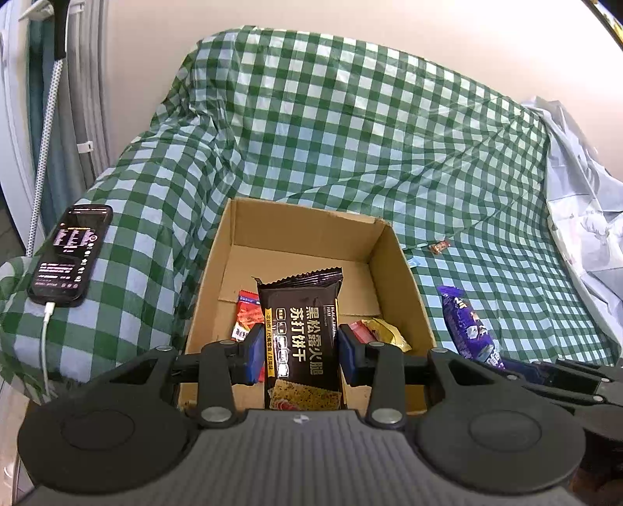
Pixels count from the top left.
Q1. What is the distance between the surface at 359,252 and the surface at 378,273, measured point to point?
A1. approx 0.058m

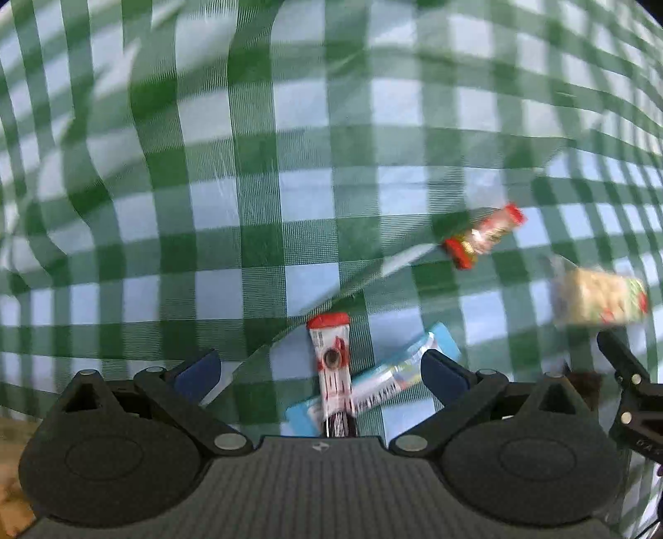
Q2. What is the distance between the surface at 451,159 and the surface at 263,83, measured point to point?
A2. approx 0.128m

